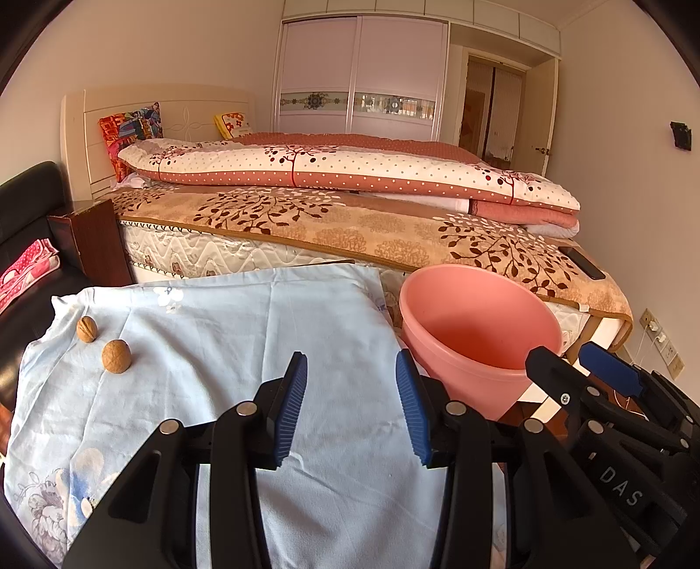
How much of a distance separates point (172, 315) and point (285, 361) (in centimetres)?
16.9

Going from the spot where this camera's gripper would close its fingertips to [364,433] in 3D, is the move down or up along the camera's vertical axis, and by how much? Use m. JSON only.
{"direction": "down", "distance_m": 0.084}

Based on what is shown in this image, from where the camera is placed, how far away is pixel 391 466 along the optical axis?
0.569ft

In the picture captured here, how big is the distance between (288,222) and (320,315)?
31.0 centimetres

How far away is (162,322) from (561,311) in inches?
29.16

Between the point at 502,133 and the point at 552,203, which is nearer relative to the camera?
the point at 552,203

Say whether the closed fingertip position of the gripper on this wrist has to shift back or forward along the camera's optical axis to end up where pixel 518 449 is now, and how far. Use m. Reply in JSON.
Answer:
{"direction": "back", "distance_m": 0.073}

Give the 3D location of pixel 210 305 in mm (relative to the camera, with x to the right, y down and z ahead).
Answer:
(-180, 22, 313)

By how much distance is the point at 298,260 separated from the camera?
1.896 feet

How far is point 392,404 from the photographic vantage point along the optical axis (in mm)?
222

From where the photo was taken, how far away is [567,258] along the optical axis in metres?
0.523

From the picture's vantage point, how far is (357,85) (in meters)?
2.130

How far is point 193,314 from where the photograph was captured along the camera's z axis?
11.63 inches

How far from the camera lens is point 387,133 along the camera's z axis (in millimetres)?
2333

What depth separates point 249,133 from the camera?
5.663 ft

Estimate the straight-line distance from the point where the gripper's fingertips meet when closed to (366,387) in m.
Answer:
0.125

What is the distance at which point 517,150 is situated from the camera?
2.535m

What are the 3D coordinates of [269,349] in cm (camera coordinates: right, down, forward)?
(-8.7, 6.4, 27.2)

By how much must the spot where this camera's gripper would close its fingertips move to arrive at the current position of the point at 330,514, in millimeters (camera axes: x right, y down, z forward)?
(-14, 122, 8)

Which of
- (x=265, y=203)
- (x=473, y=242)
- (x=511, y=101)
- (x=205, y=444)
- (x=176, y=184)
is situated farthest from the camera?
(x=511, y=101)

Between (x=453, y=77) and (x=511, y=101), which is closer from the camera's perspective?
(x=453, y=77)

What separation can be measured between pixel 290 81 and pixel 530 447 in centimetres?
323.5

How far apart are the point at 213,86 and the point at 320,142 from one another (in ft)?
3.589

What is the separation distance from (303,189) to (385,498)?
0.751 m

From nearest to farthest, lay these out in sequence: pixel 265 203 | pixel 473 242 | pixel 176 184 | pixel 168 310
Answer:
pixel 168 310
pixel 473 242
pixel 265 203
pixel 176 184

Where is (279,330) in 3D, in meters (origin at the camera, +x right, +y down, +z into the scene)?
(-0.082, 0.048, 0.297)

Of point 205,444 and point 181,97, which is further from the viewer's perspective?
point 181,97
